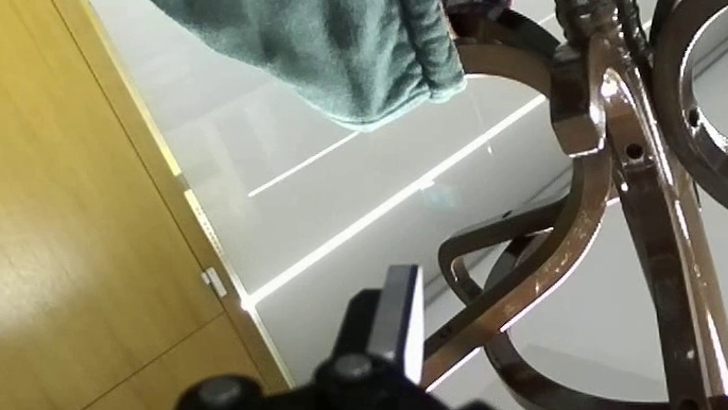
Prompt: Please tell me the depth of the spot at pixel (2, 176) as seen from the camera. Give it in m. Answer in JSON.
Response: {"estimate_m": 2.05}

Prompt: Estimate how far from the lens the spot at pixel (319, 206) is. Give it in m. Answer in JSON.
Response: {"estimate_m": 2.78}

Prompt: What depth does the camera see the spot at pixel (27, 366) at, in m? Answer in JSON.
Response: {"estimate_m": 2.12}

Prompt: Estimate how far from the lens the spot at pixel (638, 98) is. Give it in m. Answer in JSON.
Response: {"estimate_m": 0.36}

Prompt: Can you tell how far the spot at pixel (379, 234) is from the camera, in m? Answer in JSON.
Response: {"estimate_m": 2.96}

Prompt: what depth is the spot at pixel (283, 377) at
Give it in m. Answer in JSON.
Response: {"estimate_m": 2.63}

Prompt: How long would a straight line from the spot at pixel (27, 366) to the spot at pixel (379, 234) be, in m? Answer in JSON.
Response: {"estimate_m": 1.31}

